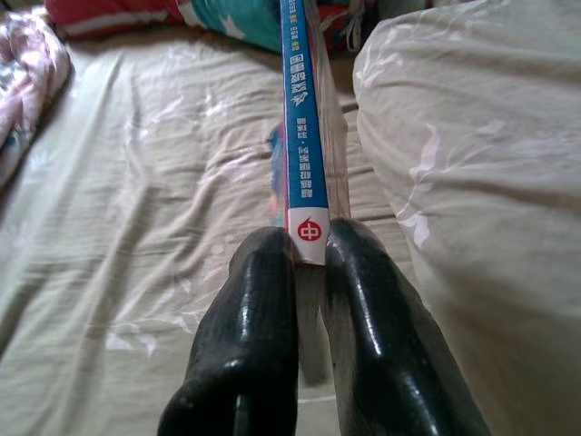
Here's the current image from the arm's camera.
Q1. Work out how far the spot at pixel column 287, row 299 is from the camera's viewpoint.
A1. Somewhere near 6.4 cm.

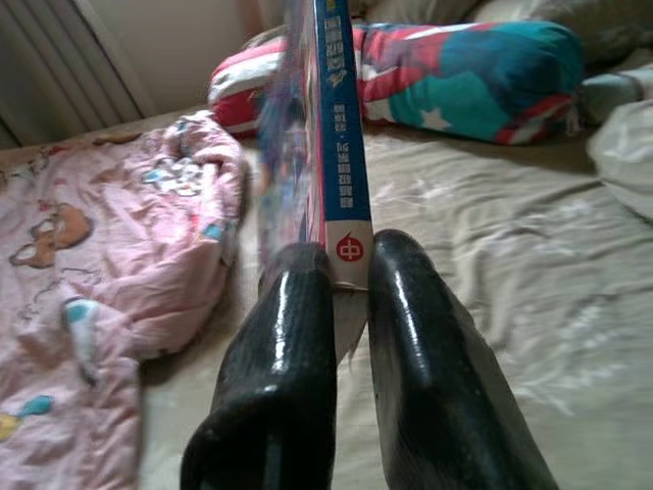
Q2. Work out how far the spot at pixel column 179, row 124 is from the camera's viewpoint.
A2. Somewhere near 103.0 cm.

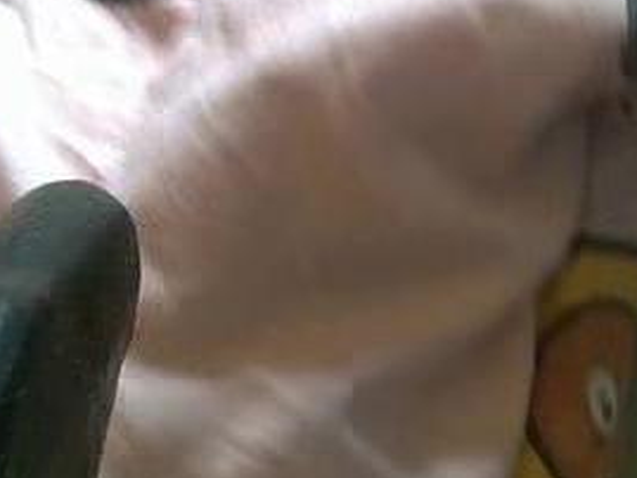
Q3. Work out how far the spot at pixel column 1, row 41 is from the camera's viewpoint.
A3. Somewhere near 26.9 cm.

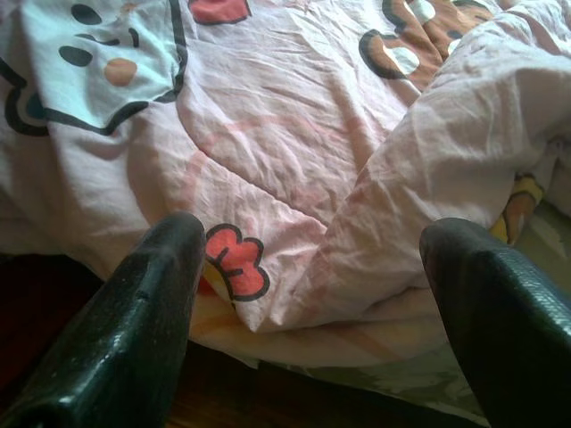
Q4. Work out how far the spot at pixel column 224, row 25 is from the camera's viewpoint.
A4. Somewhere near 35.4 cm.

